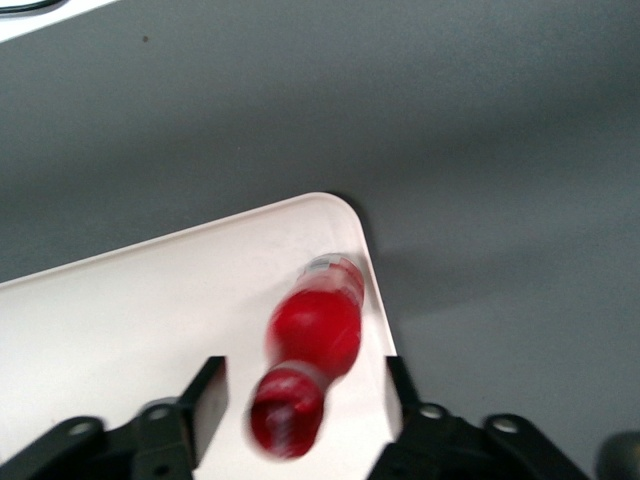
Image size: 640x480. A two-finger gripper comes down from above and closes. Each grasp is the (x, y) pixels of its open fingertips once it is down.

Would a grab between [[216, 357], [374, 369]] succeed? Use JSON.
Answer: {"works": true}

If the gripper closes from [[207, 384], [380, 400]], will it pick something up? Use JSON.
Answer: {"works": true}

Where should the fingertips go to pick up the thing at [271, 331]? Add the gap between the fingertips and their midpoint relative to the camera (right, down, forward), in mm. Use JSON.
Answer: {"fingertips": [[239, 350], [358, 375]], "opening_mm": 52, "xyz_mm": [-11, 52, 164]}

